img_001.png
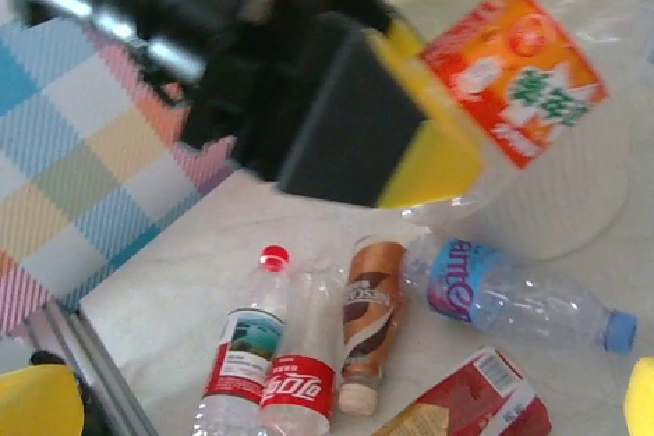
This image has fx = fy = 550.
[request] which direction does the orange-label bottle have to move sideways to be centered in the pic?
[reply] left
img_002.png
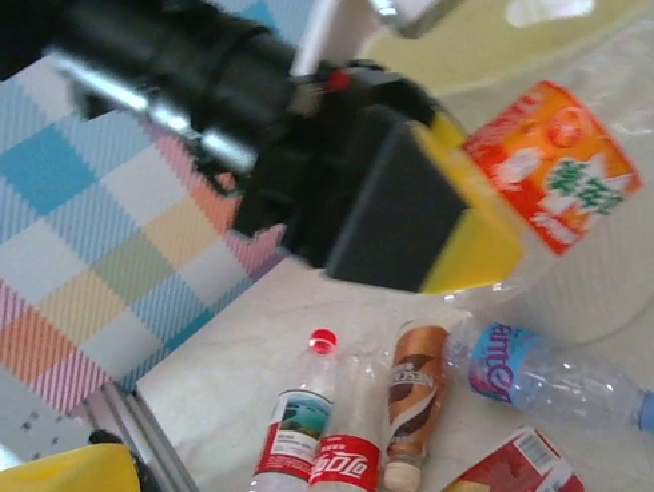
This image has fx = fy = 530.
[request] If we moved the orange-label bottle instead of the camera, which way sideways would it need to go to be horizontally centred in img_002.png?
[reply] left
